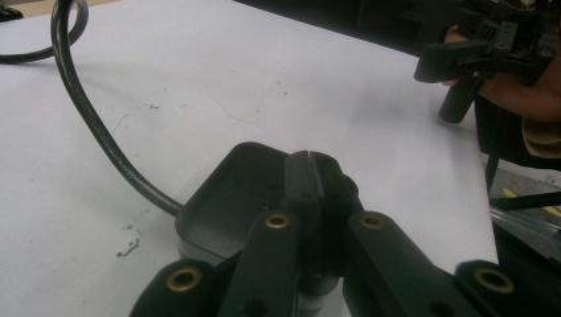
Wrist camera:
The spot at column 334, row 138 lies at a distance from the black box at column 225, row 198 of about 15.8cm.
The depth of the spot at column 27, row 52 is 26.7cm.
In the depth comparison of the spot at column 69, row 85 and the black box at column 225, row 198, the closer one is the black box at column 225, row 198.
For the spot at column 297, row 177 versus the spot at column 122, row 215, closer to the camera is the spot at column 297, row 177.
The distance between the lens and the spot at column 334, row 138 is 24.8cm.
